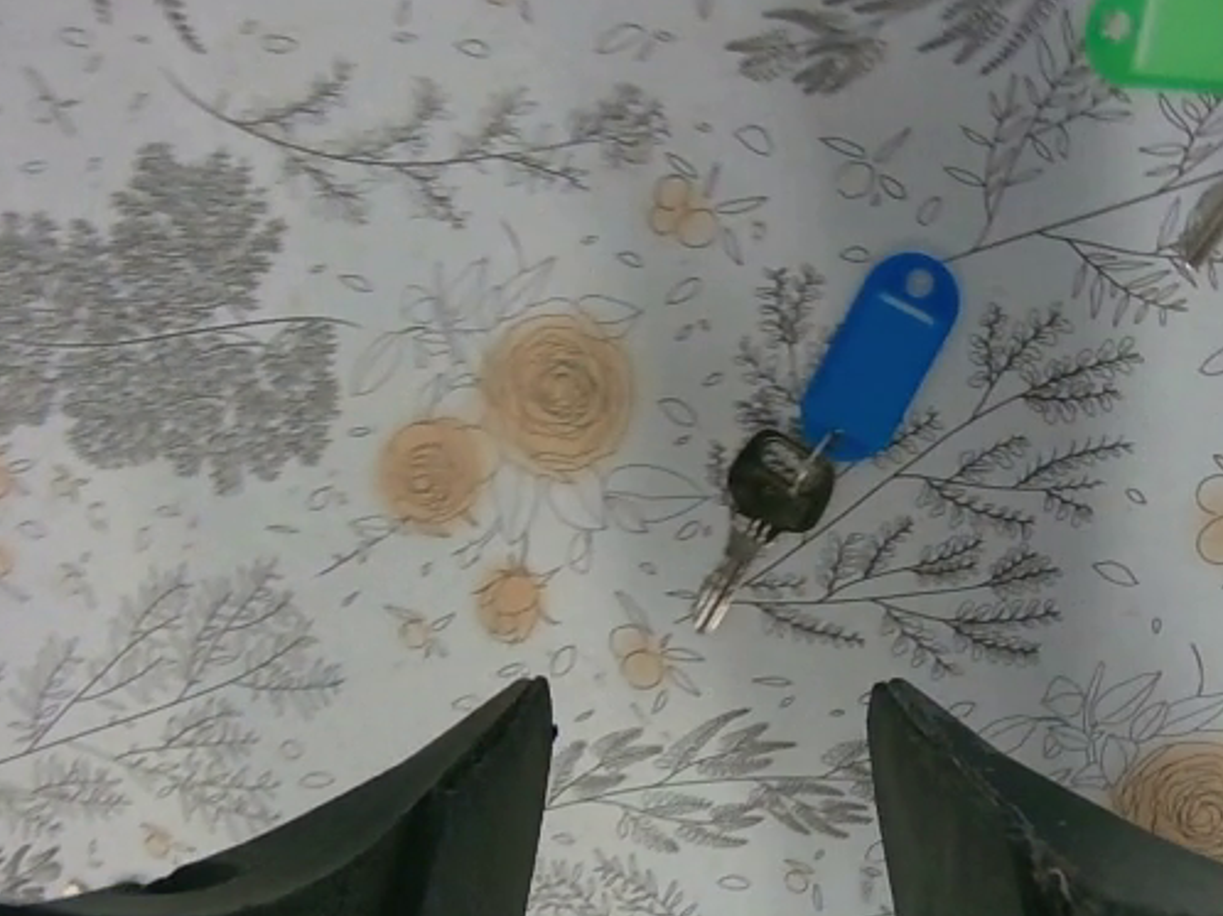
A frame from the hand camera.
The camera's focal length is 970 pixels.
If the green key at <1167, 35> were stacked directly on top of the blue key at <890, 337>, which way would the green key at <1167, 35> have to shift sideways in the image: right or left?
left
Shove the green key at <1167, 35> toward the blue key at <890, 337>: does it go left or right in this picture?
left
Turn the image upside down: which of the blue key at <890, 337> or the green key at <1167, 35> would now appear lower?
the green key
